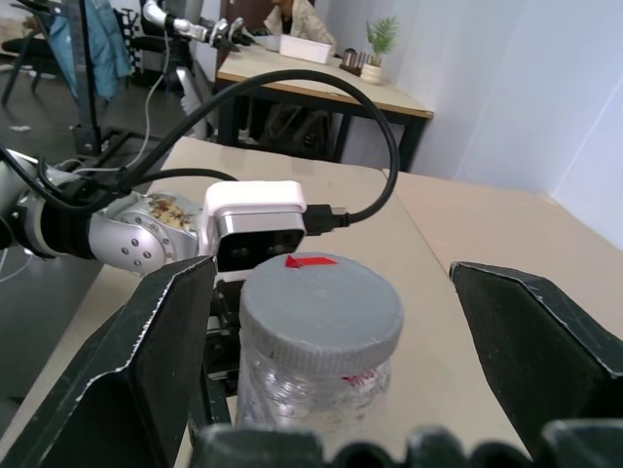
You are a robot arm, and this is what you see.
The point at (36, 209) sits 259 mm from the camera.
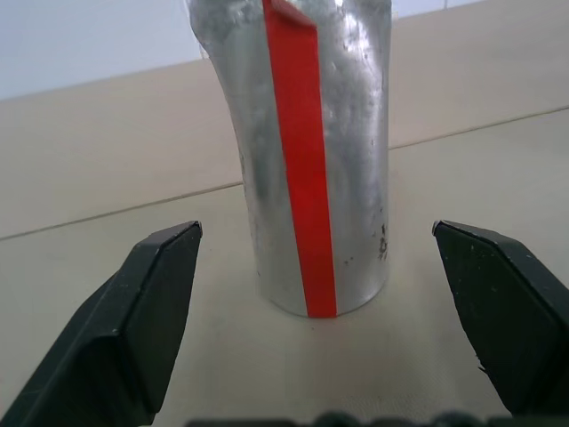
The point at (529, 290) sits 65 mm from the camera.
